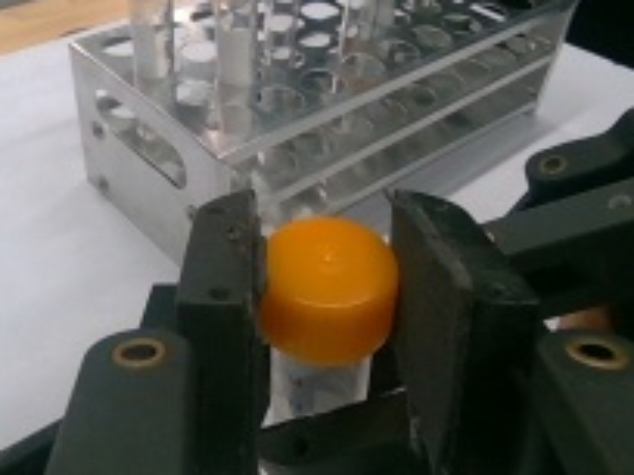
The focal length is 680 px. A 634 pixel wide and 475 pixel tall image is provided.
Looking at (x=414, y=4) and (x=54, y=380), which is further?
(x=414, y=4)

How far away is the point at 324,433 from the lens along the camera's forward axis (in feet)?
0.350

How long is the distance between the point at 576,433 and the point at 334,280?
4.3 cm

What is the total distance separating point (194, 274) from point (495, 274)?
3.6 cm

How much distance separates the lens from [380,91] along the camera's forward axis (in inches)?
10.93

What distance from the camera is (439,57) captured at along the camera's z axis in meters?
0.299

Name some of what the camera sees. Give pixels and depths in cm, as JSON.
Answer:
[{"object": "orange cap", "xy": [334, 290], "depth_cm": 10.2}]

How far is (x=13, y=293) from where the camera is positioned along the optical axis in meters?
0.265

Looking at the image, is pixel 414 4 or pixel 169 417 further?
pixel 414 4

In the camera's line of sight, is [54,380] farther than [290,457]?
Yes

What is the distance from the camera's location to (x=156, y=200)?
275 millimetres

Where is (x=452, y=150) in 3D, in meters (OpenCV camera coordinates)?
(0.069, -0.045, 0.360)

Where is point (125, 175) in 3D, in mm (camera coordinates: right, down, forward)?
(-84, -27, 289)

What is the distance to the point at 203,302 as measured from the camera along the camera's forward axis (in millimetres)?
75

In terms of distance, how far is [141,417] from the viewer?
0.200 ft

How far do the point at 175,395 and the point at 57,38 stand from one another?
18.10 inches

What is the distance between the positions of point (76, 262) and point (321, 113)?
0.123 m

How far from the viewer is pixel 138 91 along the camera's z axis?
25.2cm
